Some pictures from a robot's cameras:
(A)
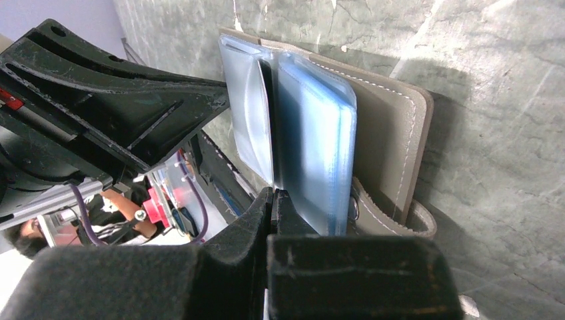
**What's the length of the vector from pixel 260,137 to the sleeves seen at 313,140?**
0.059 metres

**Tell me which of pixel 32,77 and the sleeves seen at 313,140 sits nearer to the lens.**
the sleeves seen at 313,140

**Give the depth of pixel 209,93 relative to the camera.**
0.197 metres

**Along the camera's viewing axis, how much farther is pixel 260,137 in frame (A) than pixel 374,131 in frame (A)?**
0.062 metres

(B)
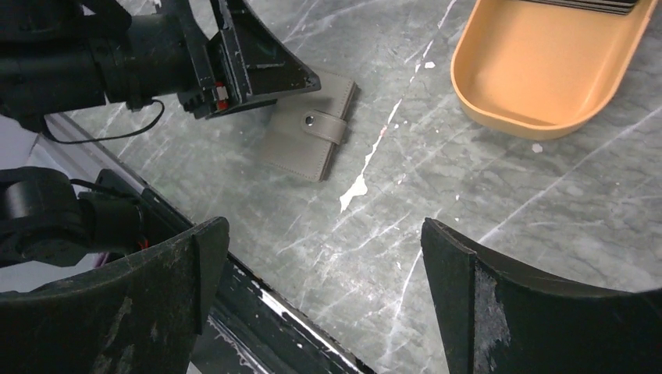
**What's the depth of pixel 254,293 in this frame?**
0.344 metres

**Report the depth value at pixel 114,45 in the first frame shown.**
0.595 metres

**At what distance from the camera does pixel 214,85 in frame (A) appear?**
0.202 metres

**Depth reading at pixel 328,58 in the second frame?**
0.340 metres

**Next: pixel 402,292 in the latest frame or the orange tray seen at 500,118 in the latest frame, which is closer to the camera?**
the orange tray seen at 500,118 in the latest frame

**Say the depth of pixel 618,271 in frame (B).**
0.226 metres

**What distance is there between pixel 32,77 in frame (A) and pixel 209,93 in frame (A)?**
0.096 metres

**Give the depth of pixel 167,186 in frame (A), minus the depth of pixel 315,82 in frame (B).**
0.712 metres

